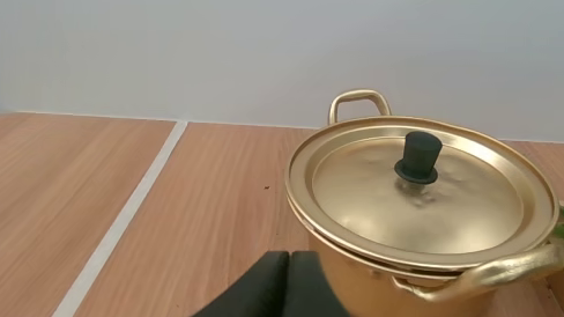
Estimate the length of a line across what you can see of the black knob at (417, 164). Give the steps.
True span: about 3.3 cm
Endpoints: (411, 183), (429, 133)
Apparent span = sqrt((429 - 411)^2 + (183 - 133)^2) = 53 px
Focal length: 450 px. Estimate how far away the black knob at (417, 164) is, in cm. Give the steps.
Depth = focal length * true span / apparent span = 450 * 3.3 / 53 = 28.0 cm
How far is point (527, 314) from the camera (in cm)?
29.4
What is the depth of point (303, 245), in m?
0.337
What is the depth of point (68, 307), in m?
0.273
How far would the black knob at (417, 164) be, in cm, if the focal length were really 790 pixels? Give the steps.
Depth = focal length * true span / apparent span = 790 * 3.3 / 53 = 49.2 cm
